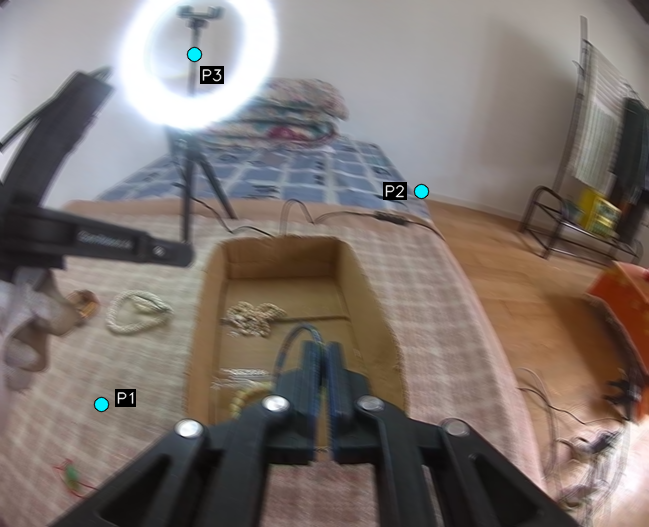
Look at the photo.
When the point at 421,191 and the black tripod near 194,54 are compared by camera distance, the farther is the point at 421,191.
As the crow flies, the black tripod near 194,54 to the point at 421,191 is 165.4cm.
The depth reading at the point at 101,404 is 19.1cm.
